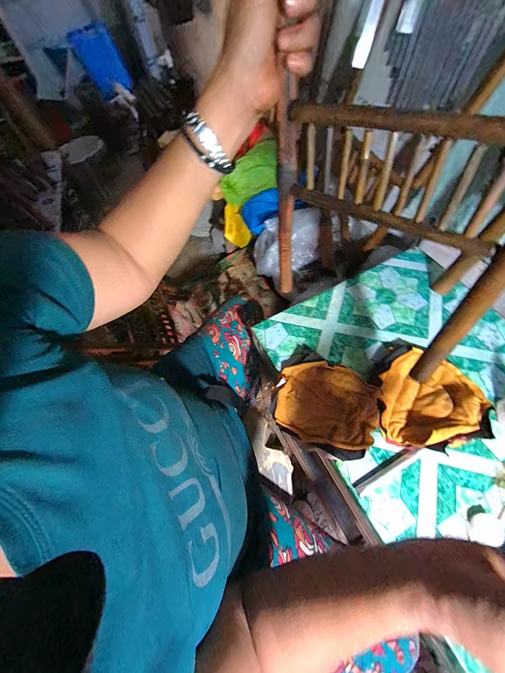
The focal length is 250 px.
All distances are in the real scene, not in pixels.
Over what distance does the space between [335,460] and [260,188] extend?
2.553 feet

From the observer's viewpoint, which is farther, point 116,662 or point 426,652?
point 426,652

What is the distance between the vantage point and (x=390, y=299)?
1.625ft

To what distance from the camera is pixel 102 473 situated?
185 millimetres

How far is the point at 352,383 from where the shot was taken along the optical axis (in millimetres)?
411

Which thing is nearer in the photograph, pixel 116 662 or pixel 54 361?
pixel 116 662

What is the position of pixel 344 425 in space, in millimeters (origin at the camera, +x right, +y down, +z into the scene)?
(141, 136, 387)

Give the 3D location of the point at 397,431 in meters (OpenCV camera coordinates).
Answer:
(0.217, 0.142, 0.379)

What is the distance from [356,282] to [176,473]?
0.46m

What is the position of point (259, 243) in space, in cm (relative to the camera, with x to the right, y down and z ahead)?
(2.2, -27.8, 75.9)

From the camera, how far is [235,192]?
2.697ft

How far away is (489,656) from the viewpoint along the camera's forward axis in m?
0.15

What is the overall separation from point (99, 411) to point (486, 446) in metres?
0.51

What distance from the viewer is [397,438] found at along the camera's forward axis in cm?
38.0

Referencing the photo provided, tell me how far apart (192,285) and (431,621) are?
1092mm

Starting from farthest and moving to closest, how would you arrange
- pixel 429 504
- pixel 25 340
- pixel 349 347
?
pixel 349 347, pixel 429 504, pixel 25 340

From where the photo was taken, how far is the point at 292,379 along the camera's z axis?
428 mm

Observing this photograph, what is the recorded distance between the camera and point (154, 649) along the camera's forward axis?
0.524ft

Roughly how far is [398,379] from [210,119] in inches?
16.95

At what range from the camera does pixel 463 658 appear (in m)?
0.28

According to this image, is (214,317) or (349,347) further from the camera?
(214,317)

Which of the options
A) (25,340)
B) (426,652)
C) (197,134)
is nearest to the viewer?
(25,340)

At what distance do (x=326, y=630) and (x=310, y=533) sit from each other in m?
0.23
